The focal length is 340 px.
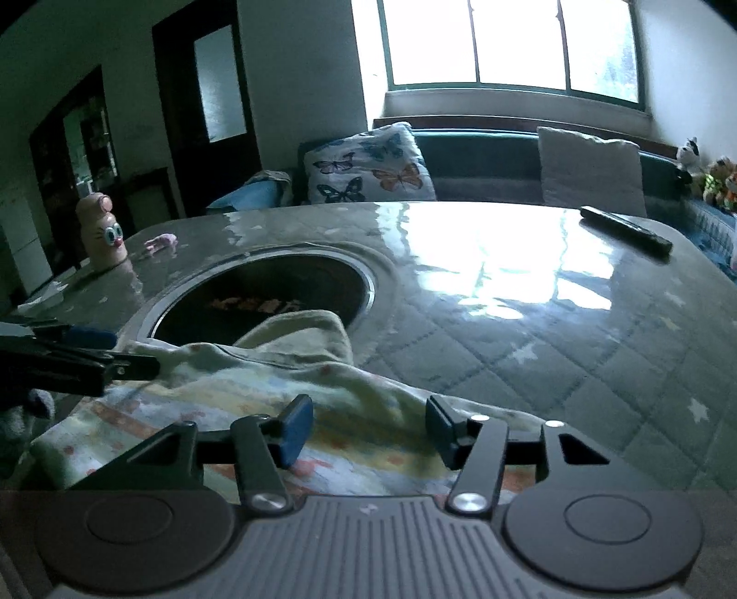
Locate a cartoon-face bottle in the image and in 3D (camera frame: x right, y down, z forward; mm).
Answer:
(104, 235), at (-499, -156, 485)

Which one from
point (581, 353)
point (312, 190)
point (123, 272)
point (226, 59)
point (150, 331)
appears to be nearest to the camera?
point (581, 353)

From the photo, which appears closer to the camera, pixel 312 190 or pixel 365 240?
pixel 365 240

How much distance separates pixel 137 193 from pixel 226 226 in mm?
2957

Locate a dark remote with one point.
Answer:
[627,228]

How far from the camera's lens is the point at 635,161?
4.035ft

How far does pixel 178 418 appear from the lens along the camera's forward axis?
17.3cm

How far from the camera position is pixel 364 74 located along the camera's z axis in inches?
67.34

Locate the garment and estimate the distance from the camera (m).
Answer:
(258, 387), 0.191 m

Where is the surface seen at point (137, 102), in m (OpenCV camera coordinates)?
(-2.060, -1.914, 2.048)

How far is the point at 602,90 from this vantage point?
5.669 ft

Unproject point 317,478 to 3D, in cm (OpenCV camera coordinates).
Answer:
(-2.3, 7.1, 13.9)

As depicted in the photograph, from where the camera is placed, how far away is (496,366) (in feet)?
0.707

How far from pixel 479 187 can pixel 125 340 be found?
1.767 meters

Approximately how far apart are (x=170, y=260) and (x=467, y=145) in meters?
1.617

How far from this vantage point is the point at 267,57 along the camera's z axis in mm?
1675

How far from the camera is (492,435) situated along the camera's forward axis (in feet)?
0.273

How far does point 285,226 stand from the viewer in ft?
1.733

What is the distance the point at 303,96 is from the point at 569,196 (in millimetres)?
1666
